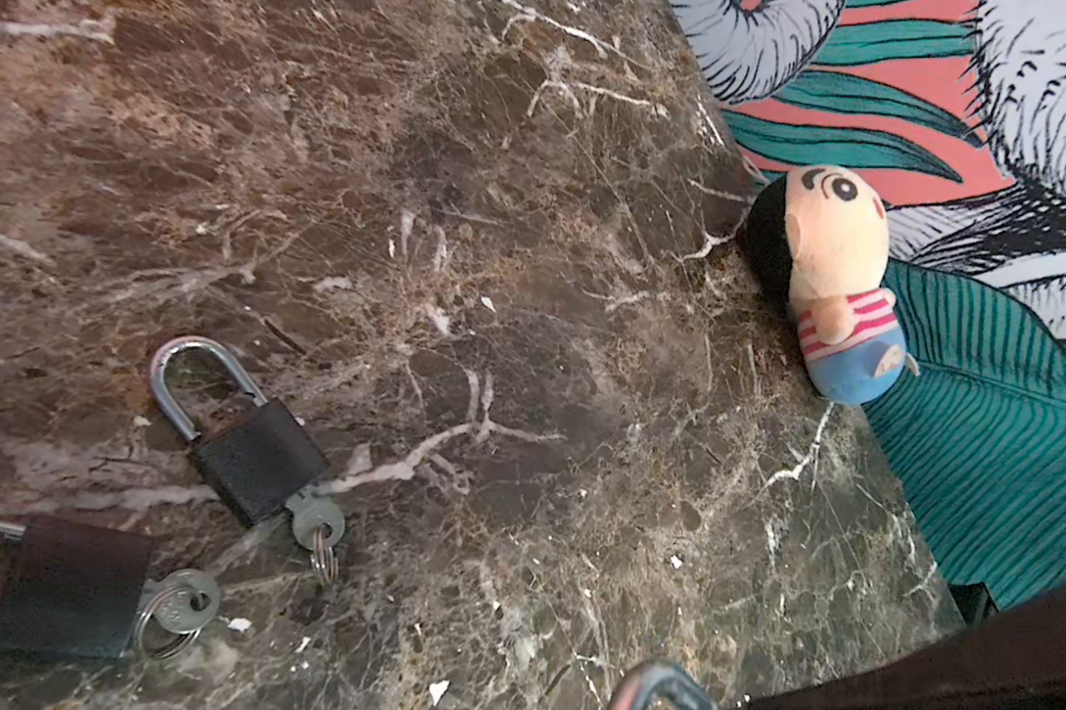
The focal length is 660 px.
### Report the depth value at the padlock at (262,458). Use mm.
211 mm.

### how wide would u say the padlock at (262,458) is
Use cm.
2.9 cm.

